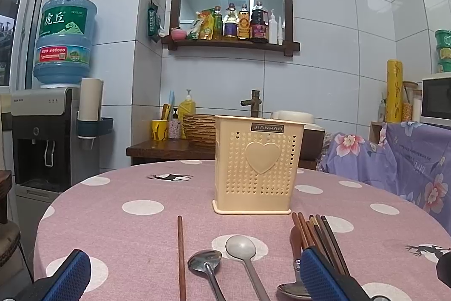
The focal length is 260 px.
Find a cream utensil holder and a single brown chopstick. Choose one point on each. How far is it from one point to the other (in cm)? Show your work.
Cream utensil holder: pixel (256, 167), depth ≈ 39.9 cm
Single brown chopstick: pixel (182, 286), depth ≈ 23.3 cm
Difference in the image plane ≈ 16.1 cm
Depth difference = 39.9 - 23.3 = 16.6 cm
Straight-line distance = √(difference in the image plane² + depth difference²) = √(16.1² + 16.6²) = 23.1 cm
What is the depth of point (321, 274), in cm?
8.6
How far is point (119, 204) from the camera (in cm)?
43.8
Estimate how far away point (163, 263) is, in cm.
27.2
